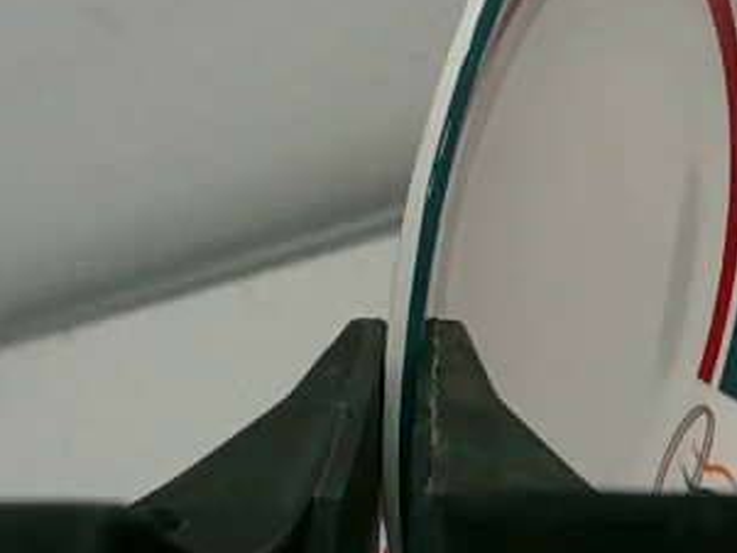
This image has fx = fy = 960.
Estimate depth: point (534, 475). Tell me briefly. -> About 8.5 cm.
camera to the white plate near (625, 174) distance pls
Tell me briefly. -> It's about 19.1 cm away.
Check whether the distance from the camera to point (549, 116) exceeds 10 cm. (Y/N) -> Y.
